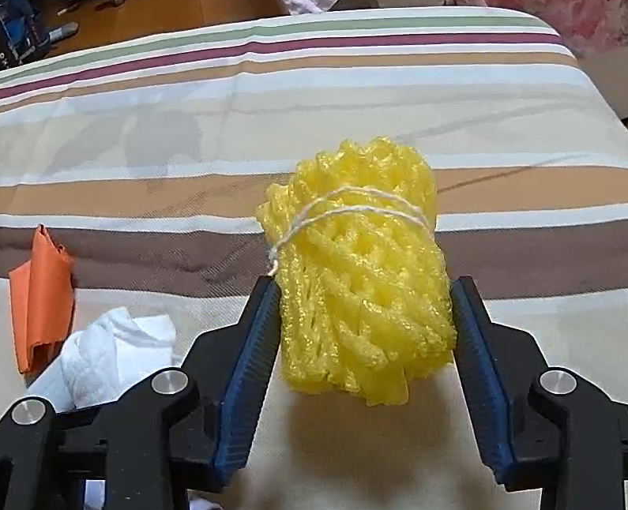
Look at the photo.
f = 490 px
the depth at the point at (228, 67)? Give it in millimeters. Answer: 260 mm
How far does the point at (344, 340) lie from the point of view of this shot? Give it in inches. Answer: 4.2 in
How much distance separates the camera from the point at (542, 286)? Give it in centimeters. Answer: 15.6 cm
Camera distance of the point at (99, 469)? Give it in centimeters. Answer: 7.2 cm
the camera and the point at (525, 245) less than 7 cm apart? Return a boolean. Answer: false
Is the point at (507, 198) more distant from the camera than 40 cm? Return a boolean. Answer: false
